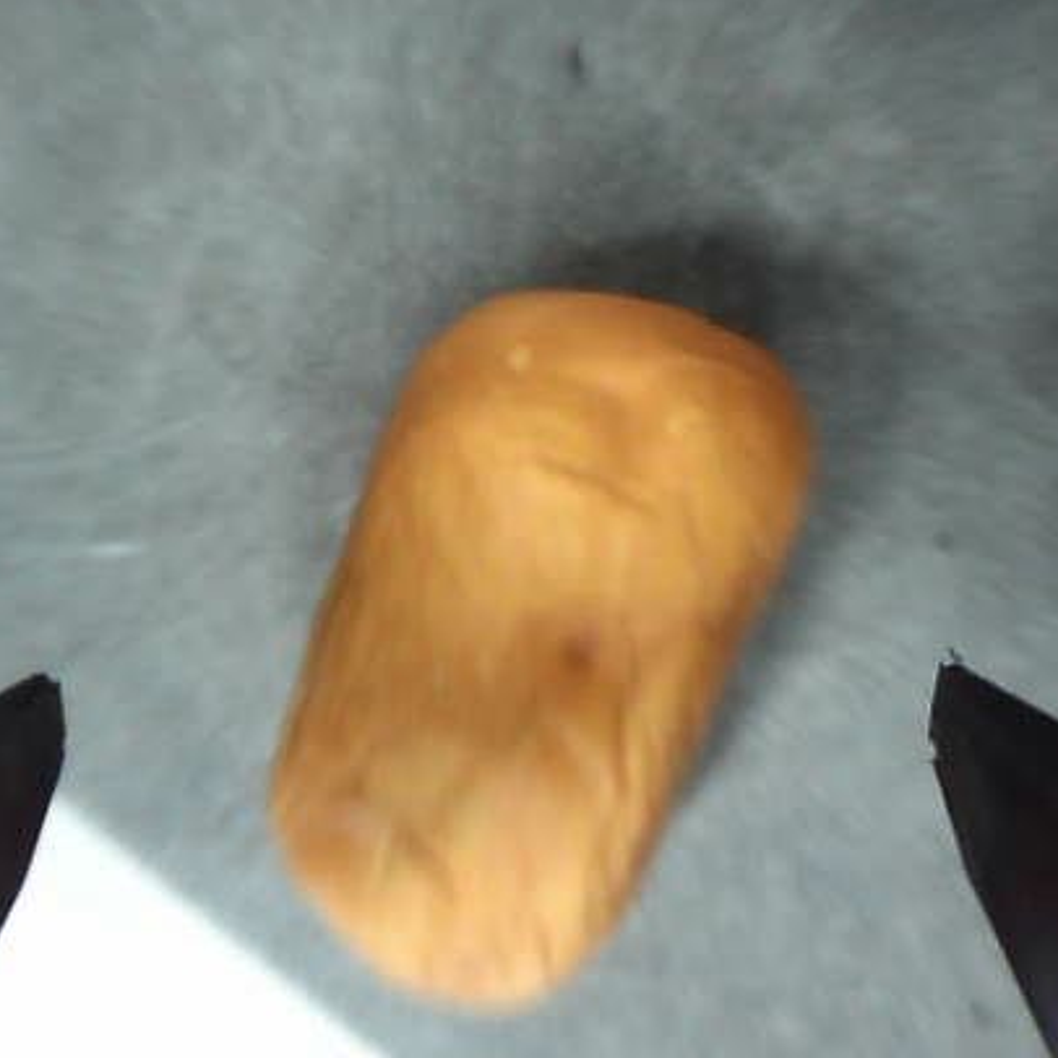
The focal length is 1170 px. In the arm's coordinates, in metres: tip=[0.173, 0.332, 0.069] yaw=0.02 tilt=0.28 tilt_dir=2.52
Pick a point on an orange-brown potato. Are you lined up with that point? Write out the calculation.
Orange-brown potato: at (540, 629)
Going straight down, the gripper lands at: (504, 711)
Offset right in the image: about 0.004 m
Offset up in the image: about 0.012 m
Image right, in the arm's axes = (cos(yaw), sin(yaw)) = (cos(0.02), sin(0.02)) = (1.000, 0.020)
Image up, in the arm's axes = (-sin(yaw), cos(yaw)) = (-0.020, 1.000)
Move = offset right * image right + offset up * image up = 0.004 * (1.000, 0.020) + 0.012 * (-0.020, 1.000) = (0.004, 0.012) m
Goal = tip + move = (0.173, 0.332) + (0.004, 0.012) = (0.177, 0.344) m
Length of the move = sqrt(0.004^2 + 0.012^2) = 0.013 m
Lined up (within 0.02 m)? 0.013 < 0.02, so yes
